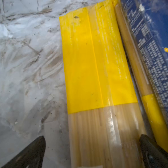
- Tell me if the tool tip is pointed at the blue Barilla pack near column 164, row 72 with no more than 4 cm of miss.
- Nope
- fingertips to the blue Barilla pack near column 164, row 72, forward component along the gripper's axis only? Tell me briefly.
- Around 1.5 cm forward.
- If I want the fingers aimed exactly at the yellow pack near column 91, row 65, how do I shift them without going forward? Answer in a sentence.
- The move is 0.0 cm to the left and 6.0 cm up.
